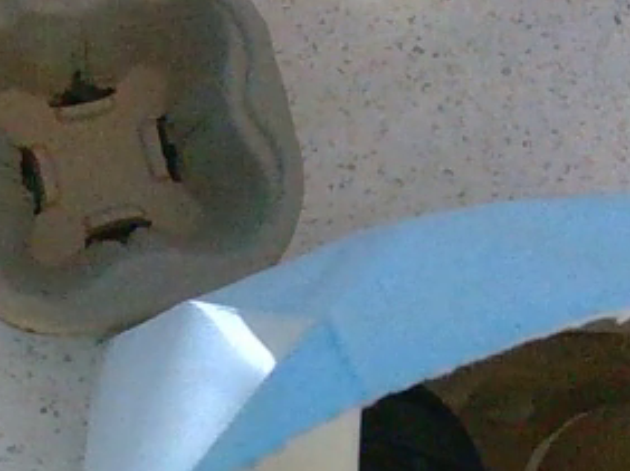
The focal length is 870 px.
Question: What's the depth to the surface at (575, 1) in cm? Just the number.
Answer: 39.5

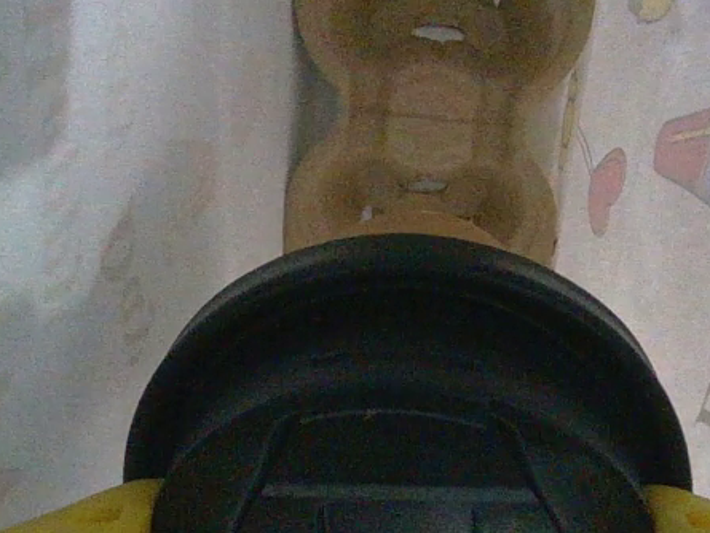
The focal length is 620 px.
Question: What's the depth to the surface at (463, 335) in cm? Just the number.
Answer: 7.8

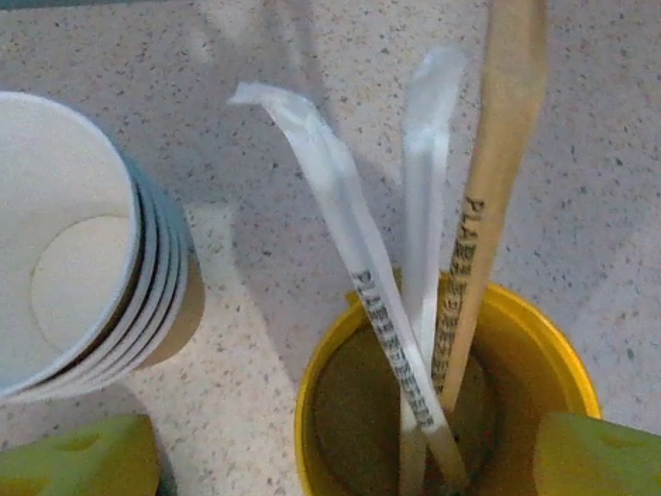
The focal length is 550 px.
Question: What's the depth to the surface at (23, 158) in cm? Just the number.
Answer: 18.2

